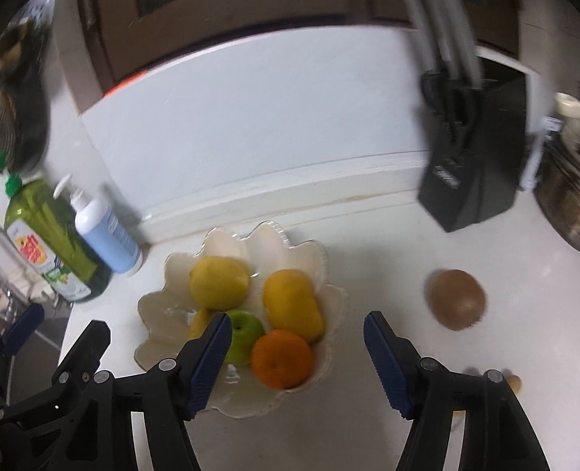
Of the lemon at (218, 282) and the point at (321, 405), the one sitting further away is the lemon at (218, 282).
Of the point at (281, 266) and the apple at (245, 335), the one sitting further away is the point at (281, 266).
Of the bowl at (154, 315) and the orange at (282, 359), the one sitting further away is the bowl.
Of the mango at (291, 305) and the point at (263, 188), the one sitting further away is the point at (263, 188).
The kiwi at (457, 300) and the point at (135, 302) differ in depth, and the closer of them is the kiwi at (457, 300).
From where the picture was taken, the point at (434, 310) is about 0.200 m away.
